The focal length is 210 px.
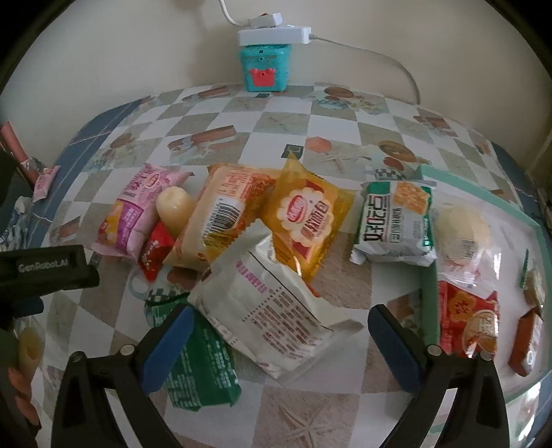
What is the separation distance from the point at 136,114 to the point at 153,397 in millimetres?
483

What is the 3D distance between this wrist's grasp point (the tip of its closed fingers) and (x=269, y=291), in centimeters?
3.4

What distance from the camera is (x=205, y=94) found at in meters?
0.312

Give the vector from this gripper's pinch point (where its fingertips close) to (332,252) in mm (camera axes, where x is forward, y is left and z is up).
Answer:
(30, -39, 29)

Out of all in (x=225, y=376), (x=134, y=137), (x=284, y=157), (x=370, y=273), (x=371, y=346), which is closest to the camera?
(x=225, y=376)

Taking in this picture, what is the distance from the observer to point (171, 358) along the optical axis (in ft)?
0.244

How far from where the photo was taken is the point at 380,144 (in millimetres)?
223

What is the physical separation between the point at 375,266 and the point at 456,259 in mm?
67

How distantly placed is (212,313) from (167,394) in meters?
0.088

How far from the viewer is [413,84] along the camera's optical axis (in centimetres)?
27.0

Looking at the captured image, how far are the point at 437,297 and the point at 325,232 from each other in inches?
3.54

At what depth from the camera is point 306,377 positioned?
11.9 cm

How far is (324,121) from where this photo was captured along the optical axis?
0.245 meters

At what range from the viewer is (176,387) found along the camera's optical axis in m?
0.093

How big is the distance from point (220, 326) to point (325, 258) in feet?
0.302

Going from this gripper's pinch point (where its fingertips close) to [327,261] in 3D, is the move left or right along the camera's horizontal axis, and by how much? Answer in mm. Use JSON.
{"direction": "right", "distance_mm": 35}

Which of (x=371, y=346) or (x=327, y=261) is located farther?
(x=327, y=261)

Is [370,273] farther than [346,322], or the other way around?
[370,273]

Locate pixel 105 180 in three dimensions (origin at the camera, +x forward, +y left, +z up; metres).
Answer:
(0.215, 0.247, 0.089)

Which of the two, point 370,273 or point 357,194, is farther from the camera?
point 357,194

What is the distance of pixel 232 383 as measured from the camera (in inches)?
3.98

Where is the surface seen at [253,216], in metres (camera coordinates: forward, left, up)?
(0.139, 0.018, 0.017)

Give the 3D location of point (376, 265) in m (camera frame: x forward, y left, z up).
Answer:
(0.153, -0.075, -0.017)

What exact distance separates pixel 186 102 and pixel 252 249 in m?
0.371

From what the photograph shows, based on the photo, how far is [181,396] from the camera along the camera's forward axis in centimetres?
9.0

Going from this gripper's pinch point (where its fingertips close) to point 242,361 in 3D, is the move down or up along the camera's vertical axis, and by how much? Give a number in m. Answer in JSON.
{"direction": "down", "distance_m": 0.042}

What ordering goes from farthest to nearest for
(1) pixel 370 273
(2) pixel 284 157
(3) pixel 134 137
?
1. (3) pixel 134 137
2. (2) pixel 284 157
3. (1) pixel 370 273
